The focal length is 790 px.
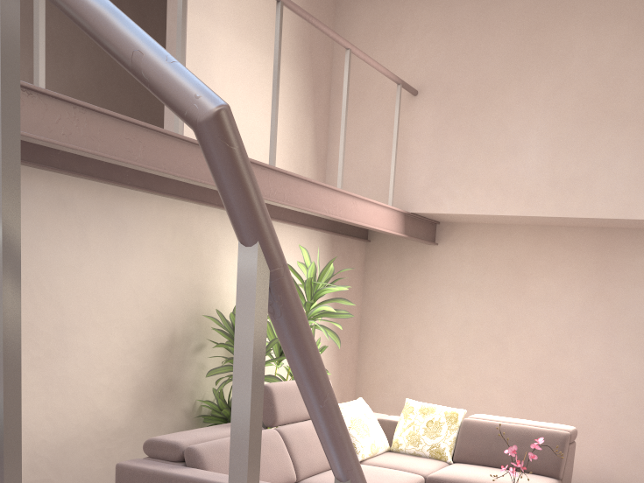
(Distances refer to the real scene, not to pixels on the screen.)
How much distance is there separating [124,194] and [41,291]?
0.85 meters

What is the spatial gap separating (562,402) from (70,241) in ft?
14.0

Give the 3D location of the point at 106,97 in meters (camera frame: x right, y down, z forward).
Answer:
(-1.82, -1.17, 7.47)

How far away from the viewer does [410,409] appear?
19.0 ft

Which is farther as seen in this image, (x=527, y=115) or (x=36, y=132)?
(x=527, y=115)

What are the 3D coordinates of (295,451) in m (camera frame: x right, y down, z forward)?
(-0.17, 1.24, 4.66)

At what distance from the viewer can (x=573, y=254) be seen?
684cm

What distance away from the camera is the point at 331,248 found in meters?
7.22

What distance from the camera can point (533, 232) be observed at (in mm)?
7036

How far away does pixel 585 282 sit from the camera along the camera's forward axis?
22.2 feet

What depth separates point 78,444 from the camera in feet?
15.1

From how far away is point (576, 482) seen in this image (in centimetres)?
658

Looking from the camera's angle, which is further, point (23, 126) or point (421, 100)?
point (421, 100)

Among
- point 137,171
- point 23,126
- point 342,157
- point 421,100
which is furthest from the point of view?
point 421,100

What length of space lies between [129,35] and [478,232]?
6457 millimetres

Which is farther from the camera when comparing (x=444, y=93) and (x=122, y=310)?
(x=444, y=93)

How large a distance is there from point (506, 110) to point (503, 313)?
5.63ft

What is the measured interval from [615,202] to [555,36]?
1345mm

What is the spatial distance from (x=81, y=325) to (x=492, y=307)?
3803 millimetres

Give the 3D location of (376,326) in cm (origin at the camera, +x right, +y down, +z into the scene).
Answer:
(52, 80, 768)

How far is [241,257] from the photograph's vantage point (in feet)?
3.47

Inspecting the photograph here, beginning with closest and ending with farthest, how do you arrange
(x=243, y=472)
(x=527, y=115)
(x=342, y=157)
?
(x=243, y=472)
(x=342, y=157)
(x=527, y=115)

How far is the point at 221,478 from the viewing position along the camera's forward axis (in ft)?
12.2
